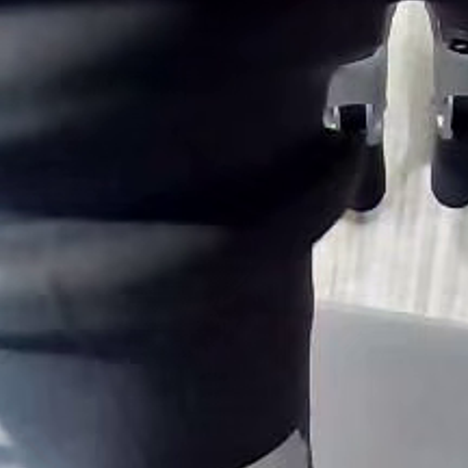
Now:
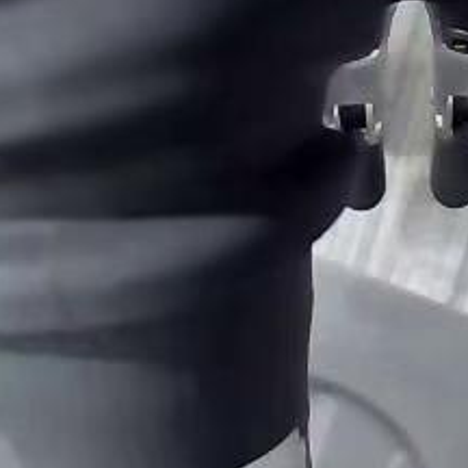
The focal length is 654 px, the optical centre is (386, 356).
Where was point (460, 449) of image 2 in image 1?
out of view
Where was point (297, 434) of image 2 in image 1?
on the gripper
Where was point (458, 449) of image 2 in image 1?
out of view
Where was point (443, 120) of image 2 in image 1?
on the gripper
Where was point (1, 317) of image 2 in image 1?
on the gripper
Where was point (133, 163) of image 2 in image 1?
on the gripper
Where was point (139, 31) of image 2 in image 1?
on the gripper
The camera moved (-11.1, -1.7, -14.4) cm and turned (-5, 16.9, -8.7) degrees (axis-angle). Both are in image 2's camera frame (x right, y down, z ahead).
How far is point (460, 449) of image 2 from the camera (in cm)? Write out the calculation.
Match in image 1: out of view, so can't triangulate
Estimated depth: about 39.7 cm
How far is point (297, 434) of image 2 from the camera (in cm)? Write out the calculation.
Match in image 1: it moves with the camera, so can't triangulate
Estimated depth: about 5.9 cm
